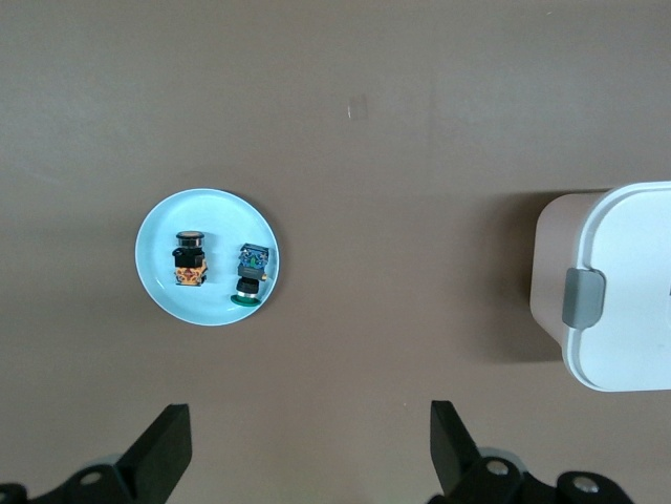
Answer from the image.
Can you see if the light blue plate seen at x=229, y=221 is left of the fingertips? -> Yes.
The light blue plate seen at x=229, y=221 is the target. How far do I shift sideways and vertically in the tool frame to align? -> You'd move 135 millimeters to the left and 76 millimeters up.
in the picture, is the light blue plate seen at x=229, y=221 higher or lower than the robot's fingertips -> In the picture, the light blue plate seen at x=229, y=221 appears higher than the robot's fingertips.
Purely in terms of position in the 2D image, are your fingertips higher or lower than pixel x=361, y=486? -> The fingertips are higher in the 2D image.
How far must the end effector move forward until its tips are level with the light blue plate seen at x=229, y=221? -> Around 377 millimeters to go.
